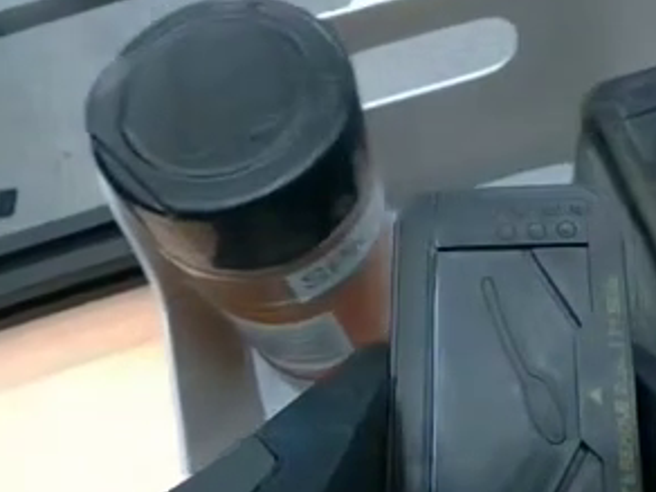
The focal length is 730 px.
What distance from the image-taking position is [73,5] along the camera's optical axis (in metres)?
1.522

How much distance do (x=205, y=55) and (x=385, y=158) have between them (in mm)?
83

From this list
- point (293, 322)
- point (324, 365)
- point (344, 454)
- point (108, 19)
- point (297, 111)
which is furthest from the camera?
point (108, 19)

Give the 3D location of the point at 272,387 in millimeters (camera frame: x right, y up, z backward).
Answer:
(-14, -39, -203)

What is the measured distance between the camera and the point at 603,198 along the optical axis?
91mm

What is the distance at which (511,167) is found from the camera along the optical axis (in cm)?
21.0

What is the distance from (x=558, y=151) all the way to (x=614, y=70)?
3.9 centimetres

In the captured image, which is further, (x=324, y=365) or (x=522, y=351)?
(x=324, y=365)

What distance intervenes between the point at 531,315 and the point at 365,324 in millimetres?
79

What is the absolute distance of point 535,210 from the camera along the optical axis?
0.304 ft

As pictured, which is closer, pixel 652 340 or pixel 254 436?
pixel 254 436

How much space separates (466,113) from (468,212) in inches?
3.96

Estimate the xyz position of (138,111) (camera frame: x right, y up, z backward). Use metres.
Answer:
(-0.029, 0.021, -0.120)

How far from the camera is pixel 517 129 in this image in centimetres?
19.7

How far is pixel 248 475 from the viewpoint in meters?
0.067

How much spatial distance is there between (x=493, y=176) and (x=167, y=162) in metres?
0.122

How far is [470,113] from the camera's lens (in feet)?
0.620

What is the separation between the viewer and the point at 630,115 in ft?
0.419

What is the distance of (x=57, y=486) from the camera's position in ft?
0.683

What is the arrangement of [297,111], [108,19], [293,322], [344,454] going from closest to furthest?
1. [344,454]
2. [297,111]
3. [293,322]
4. [108,19]

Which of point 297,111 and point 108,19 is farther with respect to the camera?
point 108,19

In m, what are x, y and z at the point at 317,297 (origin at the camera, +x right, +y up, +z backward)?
(-0.001, -0.010, -0.141)

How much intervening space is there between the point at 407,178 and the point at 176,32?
0.095 metres
